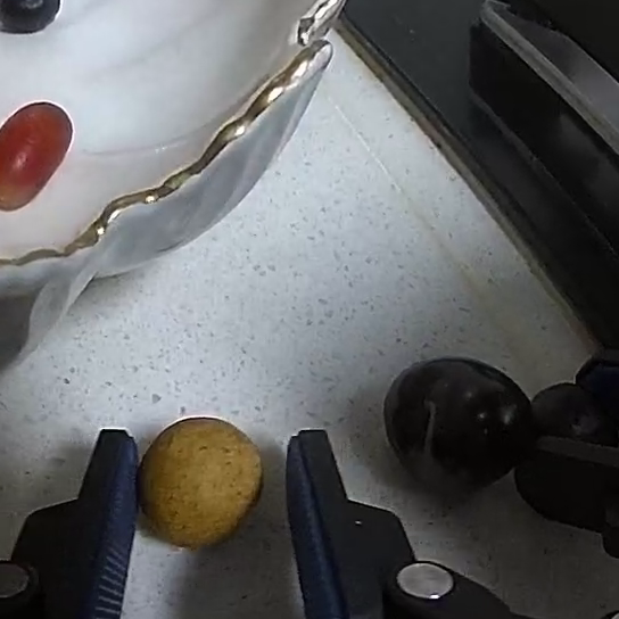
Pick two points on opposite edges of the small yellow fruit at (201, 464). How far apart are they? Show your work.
Actual span ≈ 2.4 cm
Opposite edges: (201, 415), (201, 549)
Span in pixels = 549 - 415 = 134 px
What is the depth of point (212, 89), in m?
0.167
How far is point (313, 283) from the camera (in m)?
0.165
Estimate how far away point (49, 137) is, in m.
0.164
